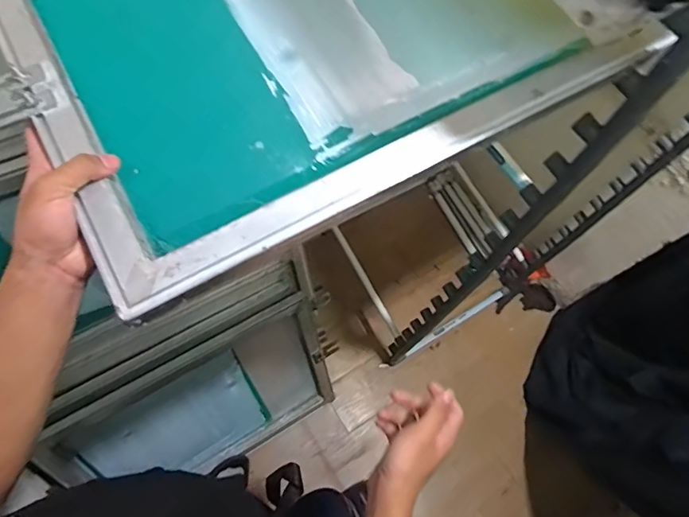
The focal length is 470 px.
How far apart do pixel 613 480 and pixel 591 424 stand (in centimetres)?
21.5

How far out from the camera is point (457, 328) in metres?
1.63

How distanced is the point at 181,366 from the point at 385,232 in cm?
93.1

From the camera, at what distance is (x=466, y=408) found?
1.52 m

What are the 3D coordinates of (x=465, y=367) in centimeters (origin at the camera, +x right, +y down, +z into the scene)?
(40.2, 36.3, 158.3)

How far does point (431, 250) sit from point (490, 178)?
0.34 metres

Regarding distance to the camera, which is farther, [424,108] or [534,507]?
[534,507]

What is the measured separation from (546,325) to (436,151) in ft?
4.80

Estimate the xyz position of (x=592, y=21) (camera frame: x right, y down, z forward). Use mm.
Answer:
(195, -187, 374)

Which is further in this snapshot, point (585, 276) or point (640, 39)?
point (585, 276)

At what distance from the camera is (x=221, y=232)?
384 mm

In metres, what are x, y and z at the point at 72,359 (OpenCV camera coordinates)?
(-0.596, 0.220, 1.037)

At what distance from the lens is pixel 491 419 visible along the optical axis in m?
1.51

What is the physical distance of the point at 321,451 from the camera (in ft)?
4.79

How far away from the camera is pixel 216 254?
0.38 metres

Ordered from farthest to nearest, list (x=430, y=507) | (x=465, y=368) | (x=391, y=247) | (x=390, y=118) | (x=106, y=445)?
(x=391, y=247) → (x=465, y=368) → (x=430, y=507) → (x=106, y=445) → (x=390, y=118)

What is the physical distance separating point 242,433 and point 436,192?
3.569 feet

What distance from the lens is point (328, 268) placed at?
1.68 meters

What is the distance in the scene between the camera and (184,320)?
3.699ft

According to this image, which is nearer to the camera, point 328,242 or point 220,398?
point 220,398

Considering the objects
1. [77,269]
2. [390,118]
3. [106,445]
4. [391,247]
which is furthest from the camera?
[391,247]

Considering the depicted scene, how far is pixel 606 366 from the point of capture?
1.48 m
